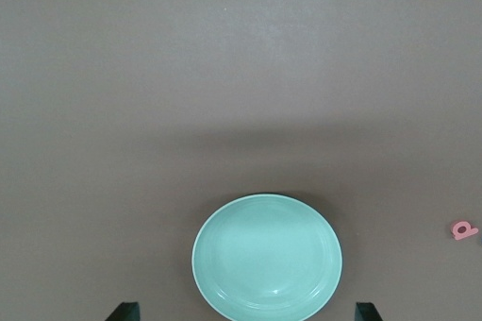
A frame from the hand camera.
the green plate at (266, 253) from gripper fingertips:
34.2 cm.
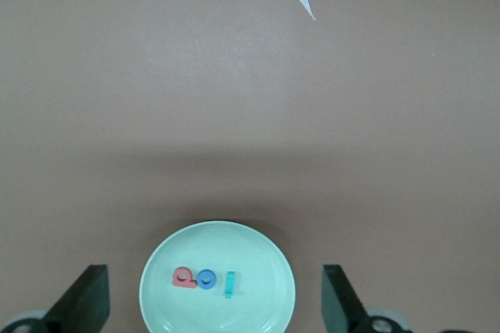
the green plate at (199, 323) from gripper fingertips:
39.0 cm.
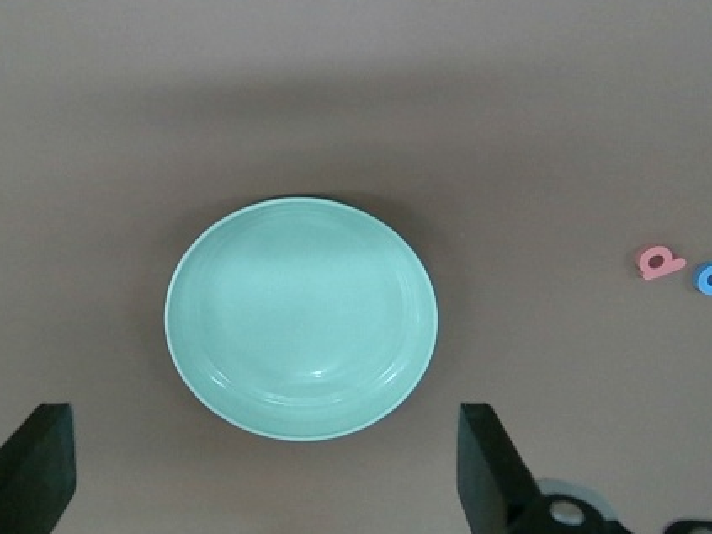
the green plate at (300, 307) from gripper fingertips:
33.3 cm.
